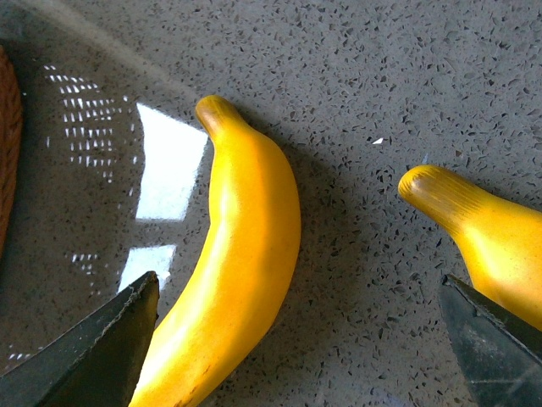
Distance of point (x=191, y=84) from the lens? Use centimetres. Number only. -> 17.3
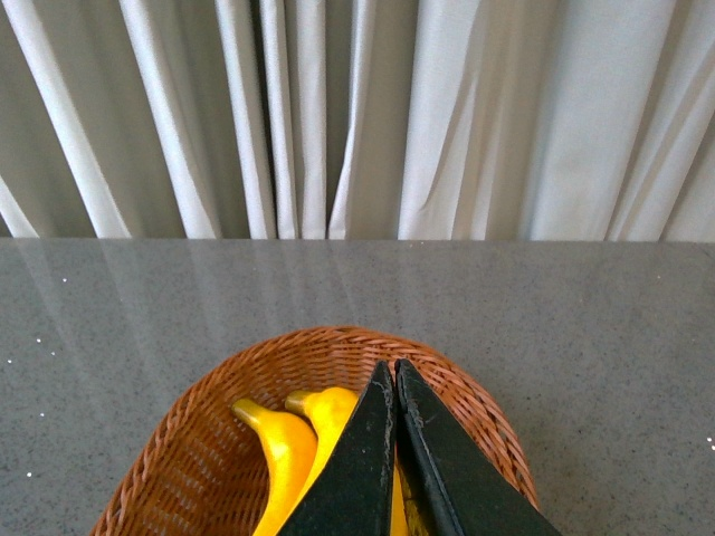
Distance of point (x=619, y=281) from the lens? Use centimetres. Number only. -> 54.3
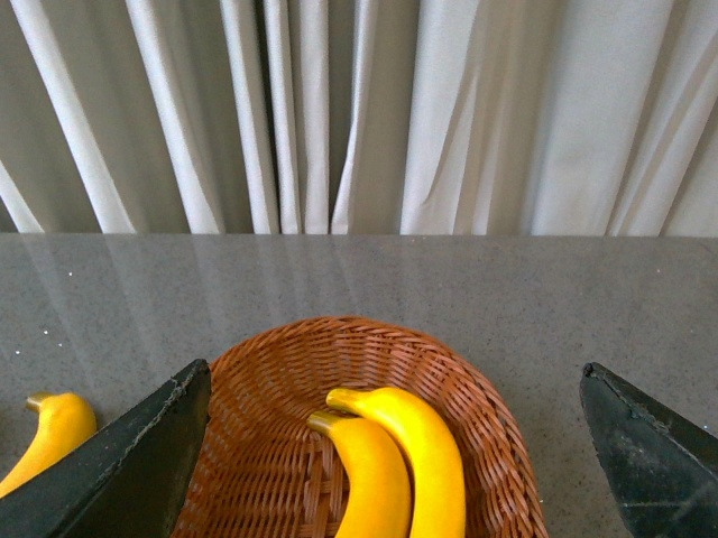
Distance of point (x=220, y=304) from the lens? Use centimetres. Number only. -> 51.2
